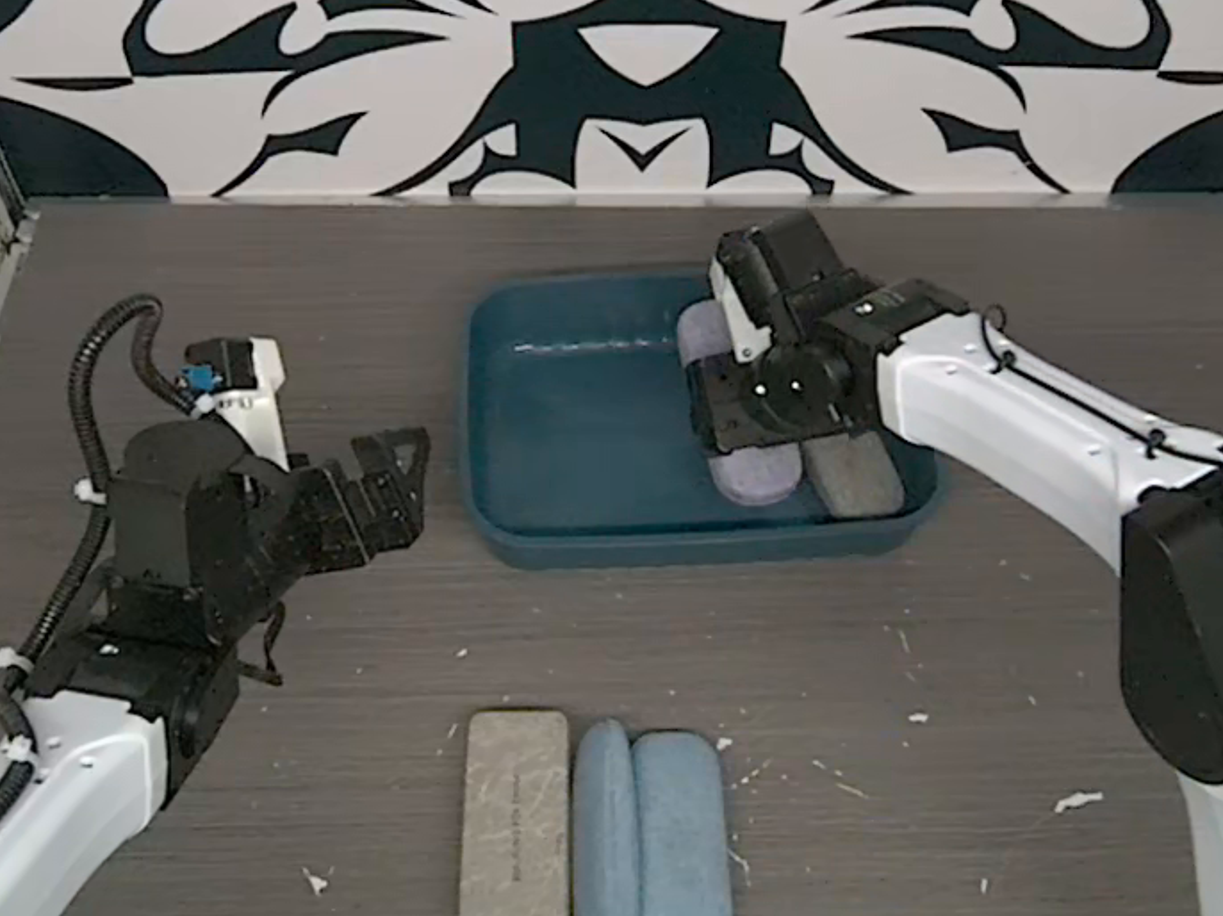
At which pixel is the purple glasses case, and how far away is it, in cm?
(749, 476), 95.0 cm
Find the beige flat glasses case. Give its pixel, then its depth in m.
(514, 842), 0.839 m
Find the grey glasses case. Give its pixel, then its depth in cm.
(854, 474), 101.4 cm
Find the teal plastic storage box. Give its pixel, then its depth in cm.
(583, 446), 104.2 cm
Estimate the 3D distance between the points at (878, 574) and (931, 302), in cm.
33.2
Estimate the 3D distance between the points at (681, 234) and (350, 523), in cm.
57.9
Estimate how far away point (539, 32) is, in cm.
113.4
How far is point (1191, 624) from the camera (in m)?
0.538
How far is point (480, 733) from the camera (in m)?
0.887
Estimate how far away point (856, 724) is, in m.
0.928
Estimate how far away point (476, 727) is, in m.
0.890
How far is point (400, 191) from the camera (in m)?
1.270
